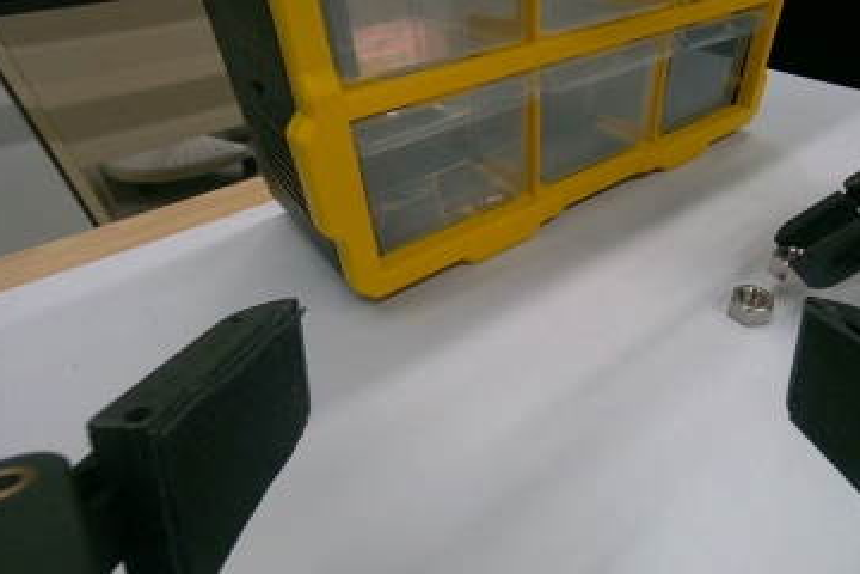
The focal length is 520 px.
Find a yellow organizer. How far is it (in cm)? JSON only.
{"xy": [447, 113], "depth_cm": 26.7}
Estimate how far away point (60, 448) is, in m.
0.236
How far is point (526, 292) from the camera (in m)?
0.308
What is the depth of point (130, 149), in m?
1.164
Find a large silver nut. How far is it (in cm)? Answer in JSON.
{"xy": [751, 304], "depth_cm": 27.7}
